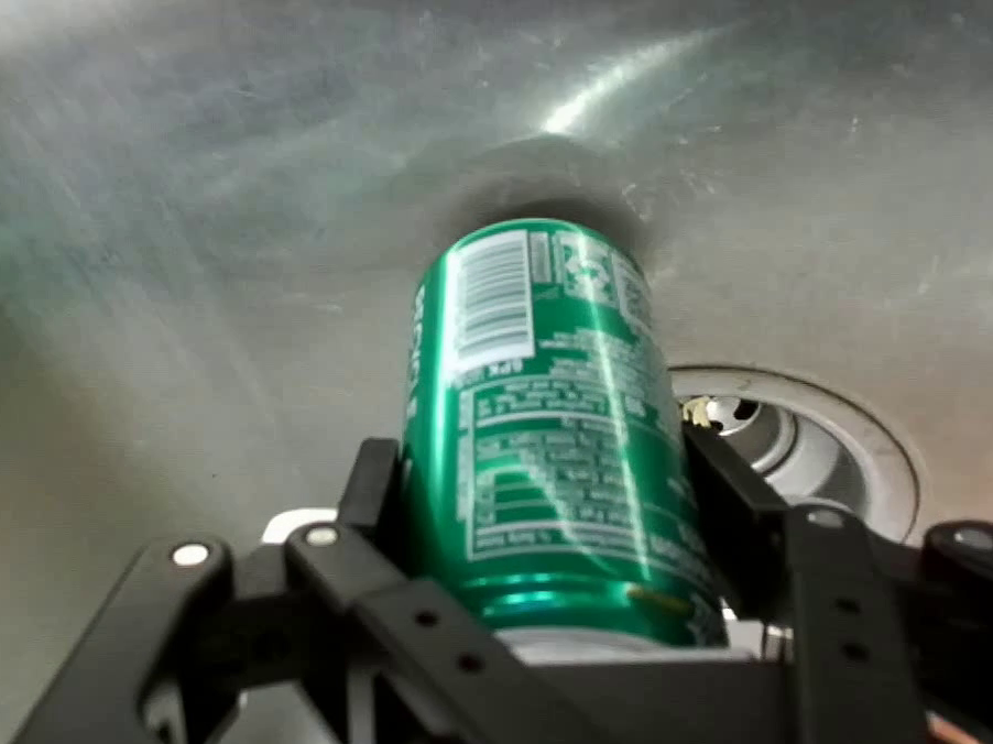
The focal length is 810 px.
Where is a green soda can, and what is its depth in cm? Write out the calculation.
Pixel: (545, 363)
Edges: (403, 481), (679, 417)
Span in pixels = sqrt((679 - 403)^2 + (481 - 417)^2) = 283 px
Physical span ≈ 5.3 cm
Distance from the camera = focal length * physical span / span in pixels = 810 * 5.3 / 283 = 15.2 cm
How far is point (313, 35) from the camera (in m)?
0.179
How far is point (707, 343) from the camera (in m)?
0.204
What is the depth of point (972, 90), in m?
0.149
